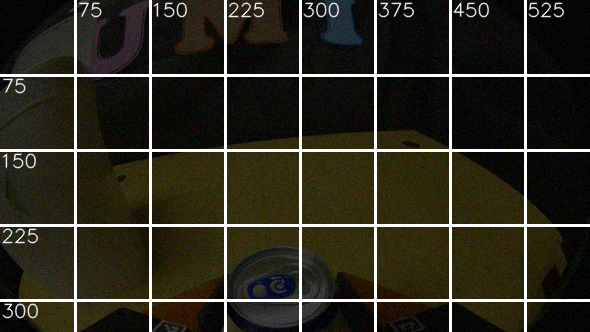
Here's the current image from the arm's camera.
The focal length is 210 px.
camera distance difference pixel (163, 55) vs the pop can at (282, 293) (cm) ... 31.2
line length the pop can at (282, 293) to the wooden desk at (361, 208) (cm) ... 23.8
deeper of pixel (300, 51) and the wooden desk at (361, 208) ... pixel (300, 51)
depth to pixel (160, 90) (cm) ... 46.4
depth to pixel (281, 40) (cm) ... 50.4
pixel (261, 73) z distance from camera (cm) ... 54.5
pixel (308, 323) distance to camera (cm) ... 8.5
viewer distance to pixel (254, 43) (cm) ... 49.0
